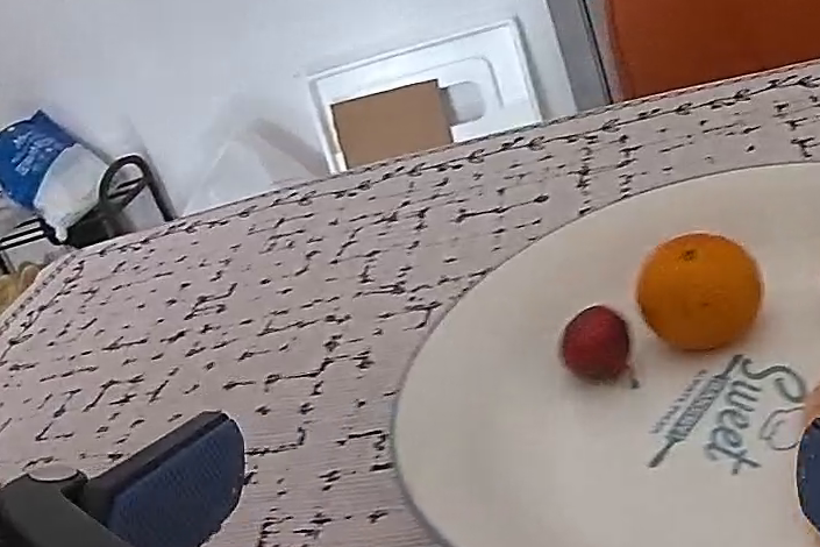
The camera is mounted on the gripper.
Would the red fruit near x=597, y=342 have to shift to the right or to the left to be centred horizontally in the shot?
left

Check this for me: is the red fruit near x=597, y=342 wider than 1 centimeter?
yes

